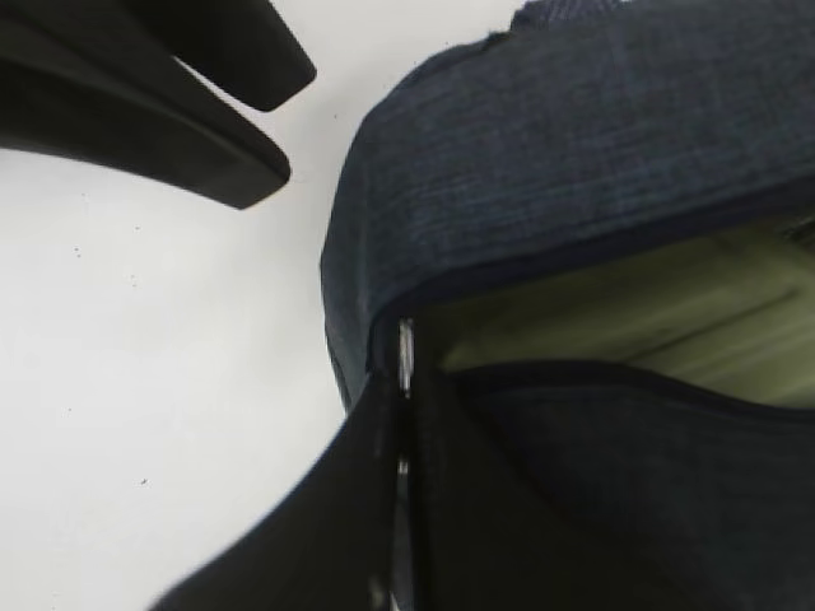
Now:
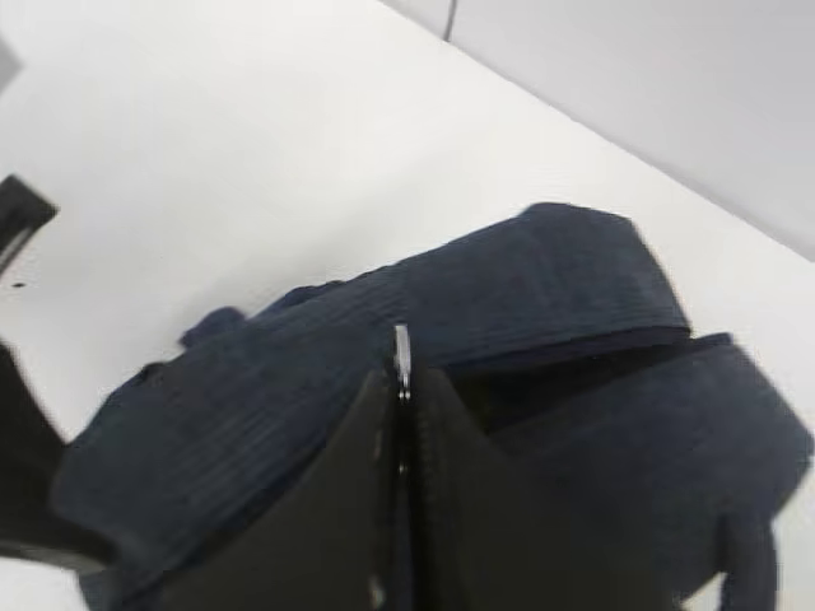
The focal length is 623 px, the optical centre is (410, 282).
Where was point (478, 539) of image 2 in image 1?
on the gripper
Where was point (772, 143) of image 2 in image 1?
out of view
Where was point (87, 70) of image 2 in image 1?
out of view
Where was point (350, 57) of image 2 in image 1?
out of view
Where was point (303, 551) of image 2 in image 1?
on the gripper
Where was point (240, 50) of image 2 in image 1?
out of view
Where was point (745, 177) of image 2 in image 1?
out of view
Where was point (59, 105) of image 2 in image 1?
out of view
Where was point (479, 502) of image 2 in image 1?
on the gripper
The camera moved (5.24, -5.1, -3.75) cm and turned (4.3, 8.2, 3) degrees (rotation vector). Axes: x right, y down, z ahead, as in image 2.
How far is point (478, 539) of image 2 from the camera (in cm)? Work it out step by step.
In image 1: it moves with the camera, so can't triangulate
Depth ≈ 6.8 cm
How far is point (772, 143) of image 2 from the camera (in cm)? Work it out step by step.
In image 1: out of view, so can't triangulate
Depth ≈ 45.8 cm
